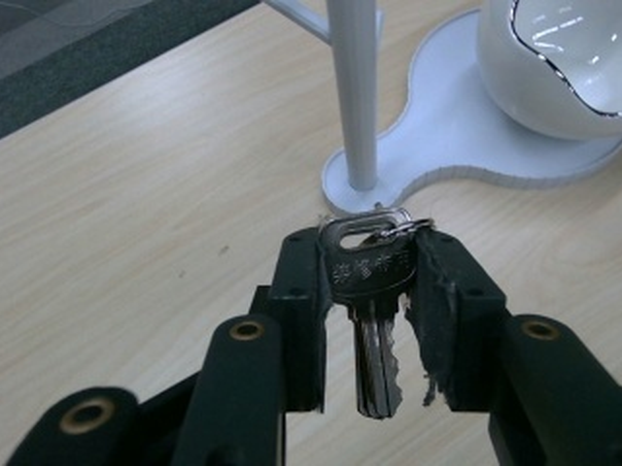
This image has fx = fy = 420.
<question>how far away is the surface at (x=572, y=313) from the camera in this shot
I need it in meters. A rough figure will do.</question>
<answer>0.26 meters.</answer>
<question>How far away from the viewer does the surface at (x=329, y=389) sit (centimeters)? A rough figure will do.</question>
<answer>26 centimeters.</answer>
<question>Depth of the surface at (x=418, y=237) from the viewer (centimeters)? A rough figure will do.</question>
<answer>11 centimeters.</answer>
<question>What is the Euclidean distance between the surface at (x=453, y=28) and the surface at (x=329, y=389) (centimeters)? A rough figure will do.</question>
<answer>30 centimeters.</answer>
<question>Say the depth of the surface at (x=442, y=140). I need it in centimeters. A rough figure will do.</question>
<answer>31 centimeters.</answer>
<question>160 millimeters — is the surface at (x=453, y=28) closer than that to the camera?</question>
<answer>No.</answer>
